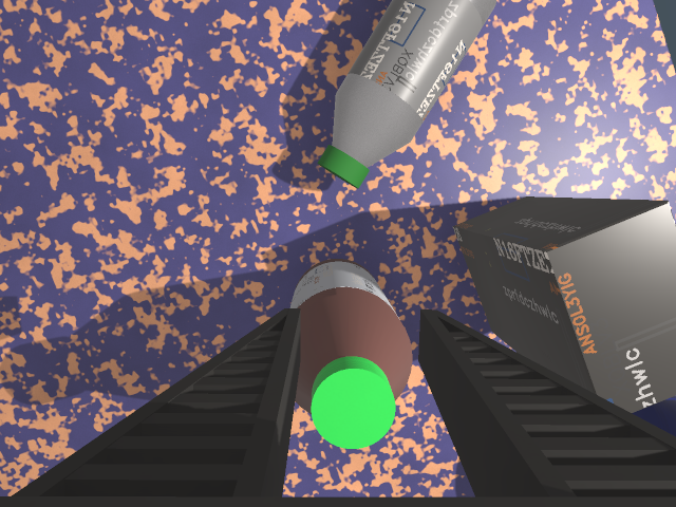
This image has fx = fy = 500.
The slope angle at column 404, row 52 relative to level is 11°.
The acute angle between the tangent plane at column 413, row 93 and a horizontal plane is 26°.
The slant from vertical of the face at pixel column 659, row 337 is 90°.
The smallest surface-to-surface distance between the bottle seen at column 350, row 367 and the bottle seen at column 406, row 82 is 4.8 cm.
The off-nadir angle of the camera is 7°.
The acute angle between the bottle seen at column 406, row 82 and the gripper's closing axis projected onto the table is 59°.
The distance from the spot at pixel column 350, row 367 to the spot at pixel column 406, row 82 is 17.2 cm.
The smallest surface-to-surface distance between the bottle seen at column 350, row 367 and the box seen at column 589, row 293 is 6.2 cm.
